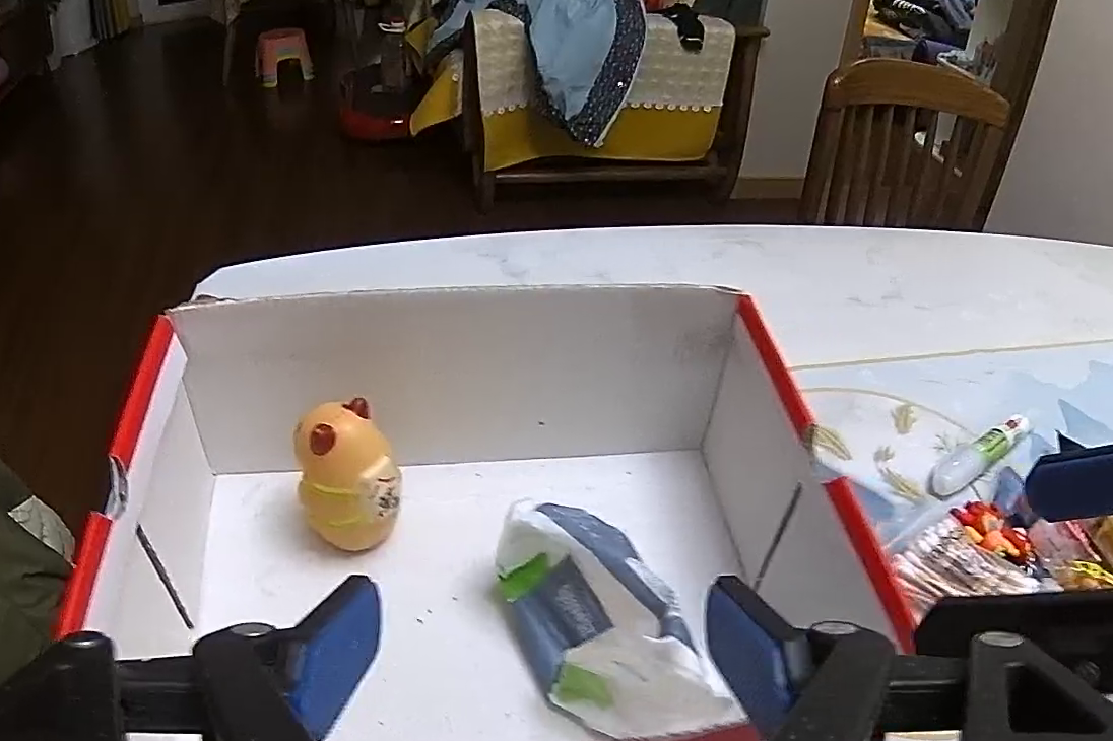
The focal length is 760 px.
In reality, the yellow toy animal at pixel (351,476) is 4.6 cm wide.
The distance between the lens and the yellow toy animal at pixel (351,476) is 32.6 cm.
